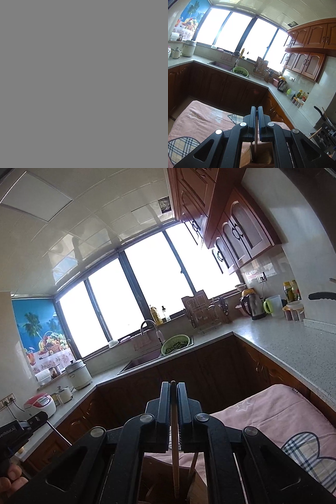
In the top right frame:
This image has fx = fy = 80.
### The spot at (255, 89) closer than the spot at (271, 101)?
nope

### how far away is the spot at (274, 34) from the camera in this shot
2.0 m

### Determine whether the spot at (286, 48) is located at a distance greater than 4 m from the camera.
nope

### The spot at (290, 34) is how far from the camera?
1.8 m

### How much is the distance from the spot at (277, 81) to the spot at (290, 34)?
1.4 m

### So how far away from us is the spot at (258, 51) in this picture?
2.1 m

